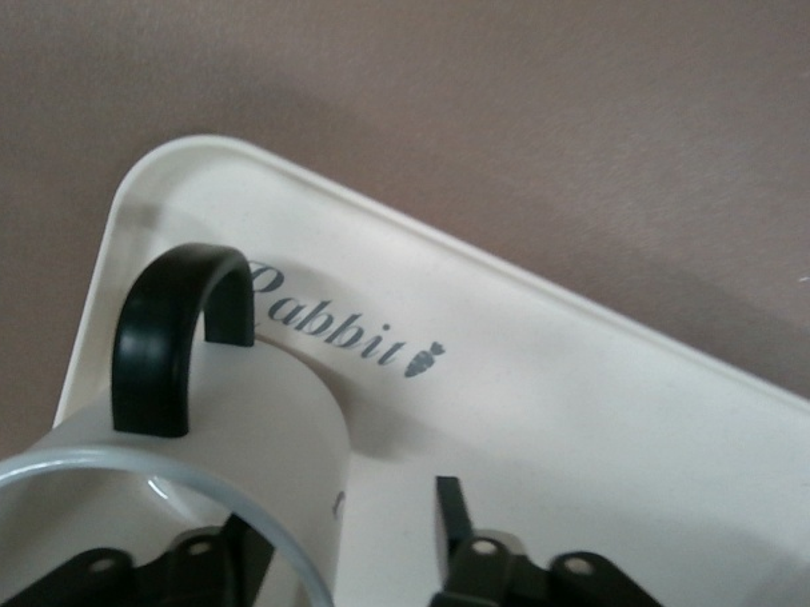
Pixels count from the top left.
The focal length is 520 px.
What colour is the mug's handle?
Black
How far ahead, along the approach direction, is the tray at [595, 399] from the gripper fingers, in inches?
Around 1.0 in
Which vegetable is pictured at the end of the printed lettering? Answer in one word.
Carrot
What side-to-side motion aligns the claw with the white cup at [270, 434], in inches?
Left by 0.7 in
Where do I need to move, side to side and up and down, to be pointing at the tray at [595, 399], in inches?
Right by 3.4 in; up by 1.3 in
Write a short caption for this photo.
Gripper reaching for a mug on a tray
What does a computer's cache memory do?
It keeps frequently used data close at hand so the processor can get to it faster.
